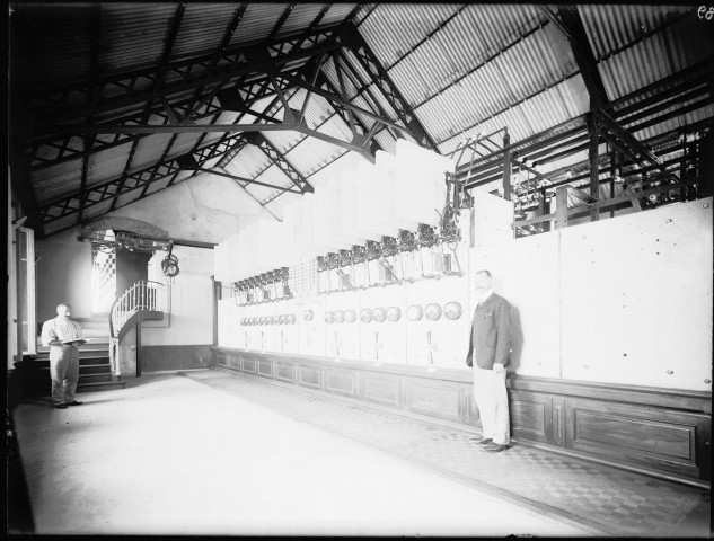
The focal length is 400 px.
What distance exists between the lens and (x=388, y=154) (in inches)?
210

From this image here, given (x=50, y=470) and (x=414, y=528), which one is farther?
(x=50, y=470)

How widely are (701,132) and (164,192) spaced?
15.4 m

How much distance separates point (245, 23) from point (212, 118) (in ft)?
18.5

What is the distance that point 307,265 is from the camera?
807 cm

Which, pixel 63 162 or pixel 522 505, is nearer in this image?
pixel 522 505

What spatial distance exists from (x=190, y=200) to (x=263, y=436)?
1279 cm

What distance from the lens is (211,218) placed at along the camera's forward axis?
16.0 meters

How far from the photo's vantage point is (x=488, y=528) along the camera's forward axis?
278cm

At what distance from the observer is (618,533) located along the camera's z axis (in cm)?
261

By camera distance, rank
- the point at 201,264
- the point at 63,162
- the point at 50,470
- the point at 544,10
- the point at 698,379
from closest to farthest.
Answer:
the point at 698,379 → the point at 50,470 → the point at 544,10 → the point at 63,162 → the point at 201,264

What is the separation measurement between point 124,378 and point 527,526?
12138mm

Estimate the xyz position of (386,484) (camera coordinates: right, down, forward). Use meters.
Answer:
(0.26, 1.87, 3.48)

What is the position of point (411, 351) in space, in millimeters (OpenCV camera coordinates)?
(783, 1166, 5750)

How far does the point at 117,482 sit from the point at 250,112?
949cm

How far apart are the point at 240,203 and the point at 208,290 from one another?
13.9ft

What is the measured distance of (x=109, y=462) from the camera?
421 cm

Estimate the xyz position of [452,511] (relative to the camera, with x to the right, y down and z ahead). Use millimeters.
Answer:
(715, 1796, 2967)

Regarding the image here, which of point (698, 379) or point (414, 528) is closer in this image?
point (414, 528)

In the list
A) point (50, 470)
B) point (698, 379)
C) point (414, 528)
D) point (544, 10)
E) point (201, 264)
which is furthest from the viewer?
point (201, 264)

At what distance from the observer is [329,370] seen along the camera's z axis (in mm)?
7223

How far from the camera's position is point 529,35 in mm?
8141

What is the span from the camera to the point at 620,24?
7059 mm
